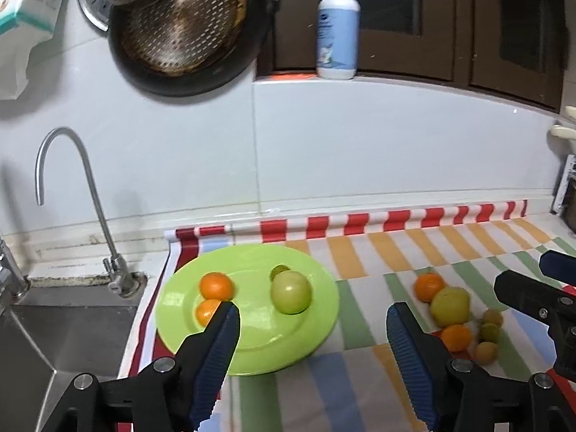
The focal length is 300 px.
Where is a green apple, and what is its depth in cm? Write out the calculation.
Pixel: (291, 293)
Endpoints: (291, 270), (291, 315)
Size in pixels = 315 - 270 = 45 px
Physical size: about 5.0 cm
Distance = focal length * physical size / size in pixels = 300 * 5.0 / 45 = 33.3 cm
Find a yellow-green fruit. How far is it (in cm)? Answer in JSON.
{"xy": [449, 304], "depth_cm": 29.5}
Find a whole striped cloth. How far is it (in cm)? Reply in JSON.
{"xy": [364, 386], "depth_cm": 25.2}
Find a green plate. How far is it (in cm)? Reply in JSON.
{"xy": [321, 318], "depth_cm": 31.4}
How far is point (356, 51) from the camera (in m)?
0.38
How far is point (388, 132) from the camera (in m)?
0.44
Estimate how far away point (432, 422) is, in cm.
6.2
